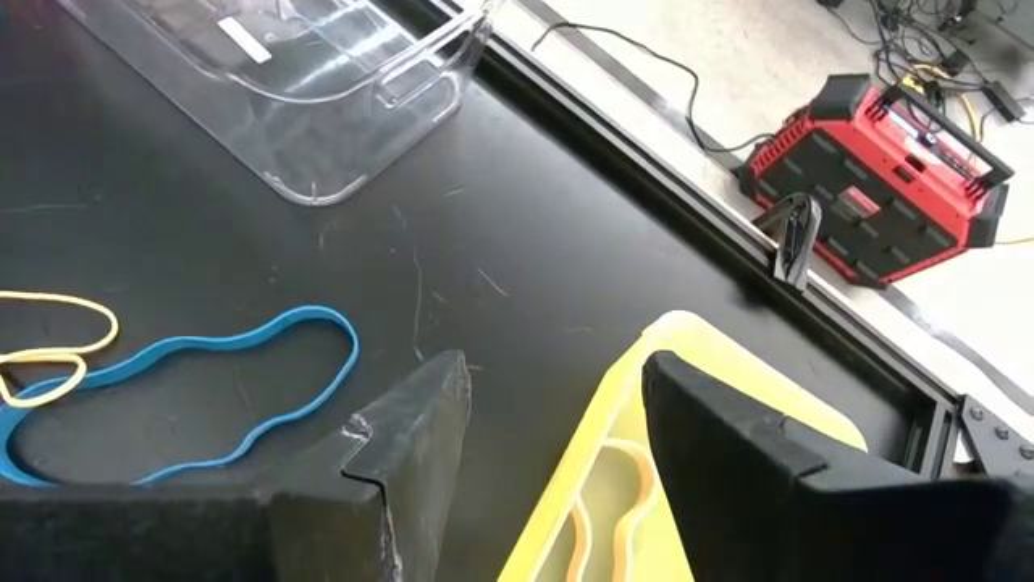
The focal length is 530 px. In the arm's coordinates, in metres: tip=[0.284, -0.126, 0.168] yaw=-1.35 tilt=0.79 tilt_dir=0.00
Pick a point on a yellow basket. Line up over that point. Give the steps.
Yellow basket: at (606, 471)
Going straight down, the gripper lands at: (459, 462)
Gap right in the image ~ 0.079 m
Gap up in the image ~ -0.002 m
Image right, in the arm's axes = (cos(yaw), sin(yaw)) = (cos(-1.35), sin(-1.35)) = (0.219, -0.976)
Image up, in the arm's axes = (-sin(yaw), cos(yaw)) = (0.976, 0.219)
Move = gap right * image right + gap up * image up = 0.079 * (0.219, -0.976) + (-0.002) * (0.976, 0.219) = (0.015, -0.078) m
New position = tip + move = (0.284, -0.126) + (0.015, -0.078) = (0.299, -0.204) m
Length of the move = sqrt(0.015**2 + (-0.078)**2) = 0.079 m
Already lined up (within 0.02 m)? 0.079 >= 0.02, so no
